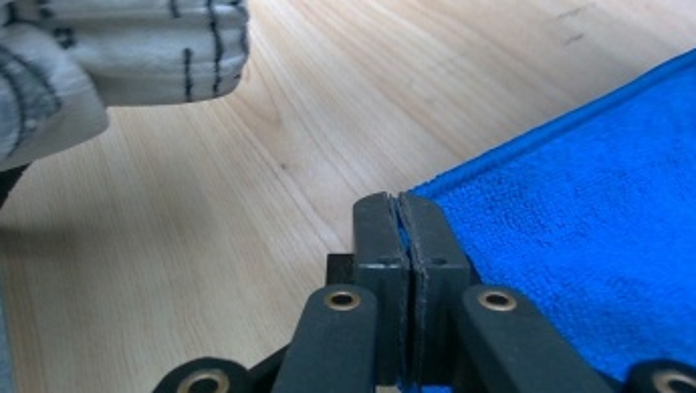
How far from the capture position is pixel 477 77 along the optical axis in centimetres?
23.0

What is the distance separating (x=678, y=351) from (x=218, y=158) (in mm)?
189

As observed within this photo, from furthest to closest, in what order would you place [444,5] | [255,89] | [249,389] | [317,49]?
1. [444,5]
2. [317,49]
3. [255,89]
4. [249,389]

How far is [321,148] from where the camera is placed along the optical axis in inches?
8.01

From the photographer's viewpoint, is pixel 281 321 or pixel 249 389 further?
pixel 281 321

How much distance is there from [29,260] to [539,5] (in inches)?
11.80

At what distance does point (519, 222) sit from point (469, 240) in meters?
0.02

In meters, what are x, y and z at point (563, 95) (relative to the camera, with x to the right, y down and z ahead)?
(0.109, -0.051, 0.219)

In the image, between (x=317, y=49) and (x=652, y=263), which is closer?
(x=652, y=263)

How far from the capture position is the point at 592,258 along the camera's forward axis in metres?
0.16

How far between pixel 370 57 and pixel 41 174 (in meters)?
0.17

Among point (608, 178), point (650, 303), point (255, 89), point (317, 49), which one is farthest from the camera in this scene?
point (317, 49)

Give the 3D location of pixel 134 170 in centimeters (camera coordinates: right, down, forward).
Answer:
(-9.7, -1.2, 20.0)

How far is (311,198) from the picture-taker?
18.6 centimetres

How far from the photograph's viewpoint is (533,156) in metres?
0.19

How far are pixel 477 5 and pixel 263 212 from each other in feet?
0.64

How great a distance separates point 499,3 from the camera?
0.895 ft

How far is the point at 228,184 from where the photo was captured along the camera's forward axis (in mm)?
192

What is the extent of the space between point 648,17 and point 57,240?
332 millimetres

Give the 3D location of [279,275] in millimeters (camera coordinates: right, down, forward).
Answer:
(-26, 29, 164)

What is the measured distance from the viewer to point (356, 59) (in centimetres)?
24.3

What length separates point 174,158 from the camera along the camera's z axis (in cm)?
20.4

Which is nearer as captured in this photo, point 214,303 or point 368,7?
point 214,303
